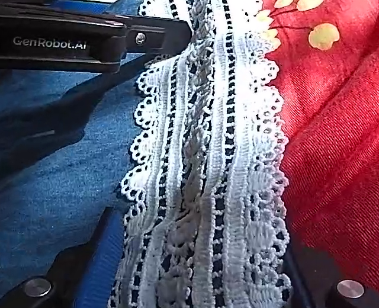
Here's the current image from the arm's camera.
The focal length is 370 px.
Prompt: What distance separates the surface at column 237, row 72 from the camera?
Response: around 146 millimeters

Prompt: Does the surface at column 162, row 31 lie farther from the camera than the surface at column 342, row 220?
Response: yes

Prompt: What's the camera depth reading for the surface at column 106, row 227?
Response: around 104 millimeters

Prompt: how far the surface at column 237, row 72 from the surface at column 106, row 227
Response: around 82 millimeters

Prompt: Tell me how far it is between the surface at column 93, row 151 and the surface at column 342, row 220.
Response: around 112 millimeters

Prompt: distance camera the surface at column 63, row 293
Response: around 79 millimeters

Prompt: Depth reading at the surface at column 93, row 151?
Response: around 165 millimeters

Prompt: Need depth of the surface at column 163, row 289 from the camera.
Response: around 102 millimeters

